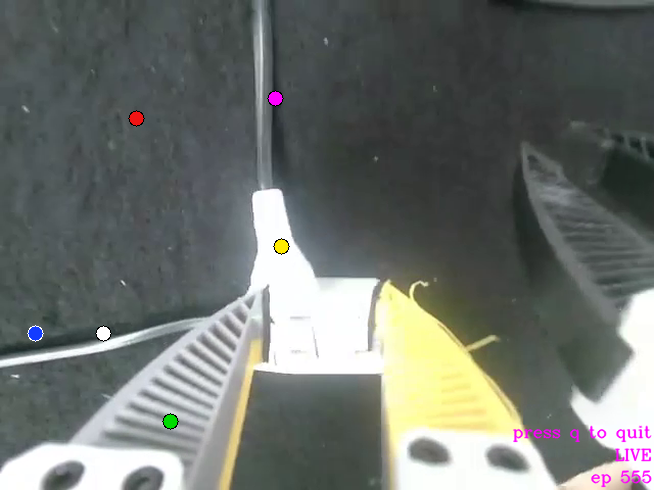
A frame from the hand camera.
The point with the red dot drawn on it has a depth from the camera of 6.1 inches.
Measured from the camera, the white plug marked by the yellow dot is 5.6 inches away.
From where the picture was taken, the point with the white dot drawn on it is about 6.7 inches away.
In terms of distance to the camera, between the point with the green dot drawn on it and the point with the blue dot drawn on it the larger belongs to the point with the blue dot drawn on it.
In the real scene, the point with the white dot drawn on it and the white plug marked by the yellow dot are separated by 3.1 inches, point to point.
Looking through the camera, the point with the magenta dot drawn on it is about 6.3 inches away.
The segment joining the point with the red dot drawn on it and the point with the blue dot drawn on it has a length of 3.3 inches.
